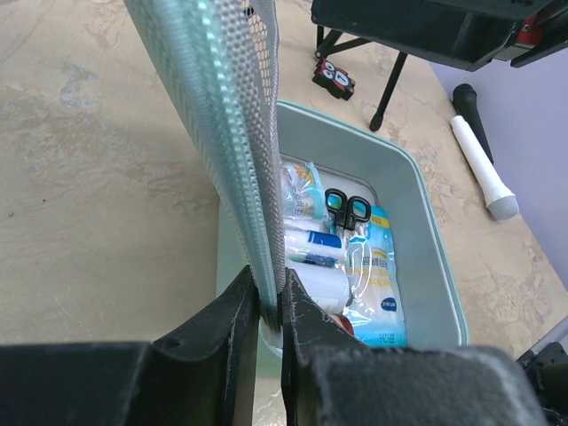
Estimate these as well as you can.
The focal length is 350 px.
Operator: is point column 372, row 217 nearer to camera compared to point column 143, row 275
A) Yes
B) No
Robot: B
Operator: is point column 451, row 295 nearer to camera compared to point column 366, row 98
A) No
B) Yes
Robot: B
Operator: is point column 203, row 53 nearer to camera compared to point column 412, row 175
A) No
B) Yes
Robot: B
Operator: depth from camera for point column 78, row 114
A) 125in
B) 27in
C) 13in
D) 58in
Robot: C
